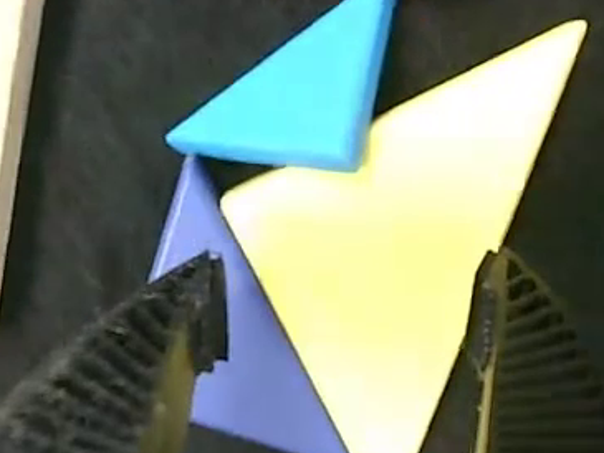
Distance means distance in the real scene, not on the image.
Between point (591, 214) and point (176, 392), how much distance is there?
84mm

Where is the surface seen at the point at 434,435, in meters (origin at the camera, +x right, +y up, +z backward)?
(0.026, -0.041, -0.152)

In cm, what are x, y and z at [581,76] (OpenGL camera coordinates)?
(5.0, 2.7, -13.5)

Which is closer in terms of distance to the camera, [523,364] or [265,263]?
[523,364]

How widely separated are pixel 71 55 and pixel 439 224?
0.073 m

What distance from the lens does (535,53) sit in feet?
0.422

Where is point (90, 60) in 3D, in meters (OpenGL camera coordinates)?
(-0.039, 0.030, -0.134)

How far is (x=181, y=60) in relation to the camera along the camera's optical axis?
134mm

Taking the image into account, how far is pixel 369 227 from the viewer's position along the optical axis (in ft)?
0.440

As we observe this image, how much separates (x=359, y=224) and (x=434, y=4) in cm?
4.1

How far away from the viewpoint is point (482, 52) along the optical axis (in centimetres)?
13.4

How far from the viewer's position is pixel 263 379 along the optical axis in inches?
5.60

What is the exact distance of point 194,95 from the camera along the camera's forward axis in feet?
0.446

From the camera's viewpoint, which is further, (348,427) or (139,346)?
(348,427)

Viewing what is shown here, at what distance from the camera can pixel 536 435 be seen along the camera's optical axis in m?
0.091

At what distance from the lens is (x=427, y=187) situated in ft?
0.435

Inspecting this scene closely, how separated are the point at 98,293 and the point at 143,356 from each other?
0.155 ft

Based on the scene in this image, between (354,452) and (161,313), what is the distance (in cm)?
5.3

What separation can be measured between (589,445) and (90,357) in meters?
0.063

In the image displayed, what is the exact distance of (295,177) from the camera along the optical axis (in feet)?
0.435

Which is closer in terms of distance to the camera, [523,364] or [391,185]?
[523,364]
